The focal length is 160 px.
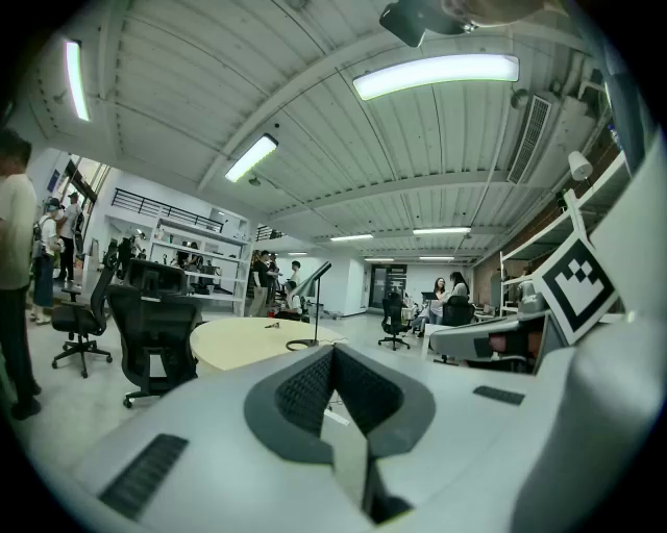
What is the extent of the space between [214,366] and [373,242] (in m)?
5.636

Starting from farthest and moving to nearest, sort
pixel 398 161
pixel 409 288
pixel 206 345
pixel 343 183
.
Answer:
pixel 409 288
pixel 343 183
pixel 398 161
pixel 206 345

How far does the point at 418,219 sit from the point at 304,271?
4.708 meters

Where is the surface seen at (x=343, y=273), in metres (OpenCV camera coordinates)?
(0.376, 0.276, 5.816)

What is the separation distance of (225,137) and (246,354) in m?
2.688

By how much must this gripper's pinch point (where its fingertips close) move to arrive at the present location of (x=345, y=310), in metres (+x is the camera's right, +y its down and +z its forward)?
(0.431, 1.562, 5.429)

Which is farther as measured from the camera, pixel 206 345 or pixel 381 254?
pixel 381 254

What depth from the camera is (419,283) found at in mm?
5415

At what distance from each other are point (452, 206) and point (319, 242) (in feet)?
14.028

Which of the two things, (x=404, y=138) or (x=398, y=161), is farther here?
(x=398, y=161)

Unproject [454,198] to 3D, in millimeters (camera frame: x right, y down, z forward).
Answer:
(2335, -1301, 2467)

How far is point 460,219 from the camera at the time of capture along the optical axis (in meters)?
3.125

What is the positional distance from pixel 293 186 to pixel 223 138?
151.5 cm

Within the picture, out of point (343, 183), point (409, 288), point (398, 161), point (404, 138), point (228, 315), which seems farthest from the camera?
point (409, 288)

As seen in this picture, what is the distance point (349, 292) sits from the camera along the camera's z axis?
18.463ft

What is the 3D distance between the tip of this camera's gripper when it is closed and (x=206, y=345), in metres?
0.876

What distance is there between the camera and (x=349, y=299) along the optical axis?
5634 mm

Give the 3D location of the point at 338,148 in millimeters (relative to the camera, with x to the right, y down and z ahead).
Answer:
(69, -1621, 1886)

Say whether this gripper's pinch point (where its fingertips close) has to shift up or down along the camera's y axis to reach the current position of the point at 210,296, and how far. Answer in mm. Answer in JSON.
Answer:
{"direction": "down", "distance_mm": 550}

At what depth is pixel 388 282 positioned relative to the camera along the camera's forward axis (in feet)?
18.421

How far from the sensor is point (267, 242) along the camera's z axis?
665.6 cm

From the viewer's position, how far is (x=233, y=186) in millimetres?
2891

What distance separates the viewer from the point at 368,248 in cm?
615.4

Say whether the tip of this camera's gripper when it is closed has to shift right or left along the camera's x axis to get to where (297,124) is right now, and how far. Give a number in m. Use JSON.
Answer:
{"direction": "left", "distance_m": 0.438}

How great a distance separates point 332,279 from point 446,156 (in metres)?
5.081

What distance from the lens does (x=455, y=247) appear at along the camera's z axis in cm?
490.5
